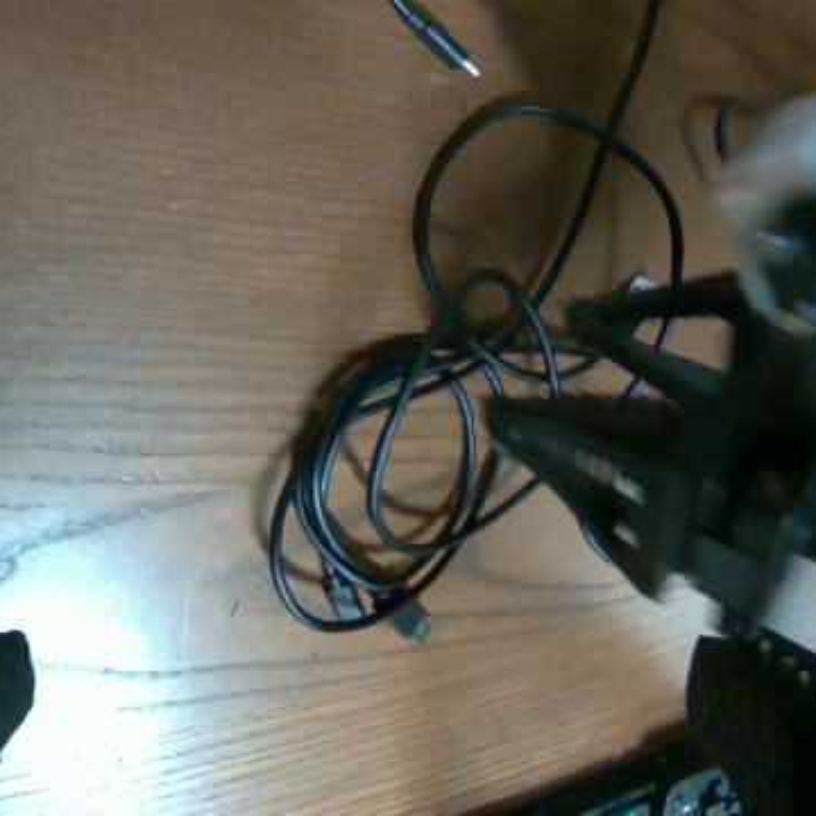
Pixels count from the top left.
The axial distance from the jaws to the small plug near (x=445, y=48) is 22.4 cm.
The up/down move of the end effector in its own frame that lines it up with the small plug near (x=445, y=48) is 7.2 cm up.
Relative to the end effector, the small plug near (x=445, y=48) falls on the right.
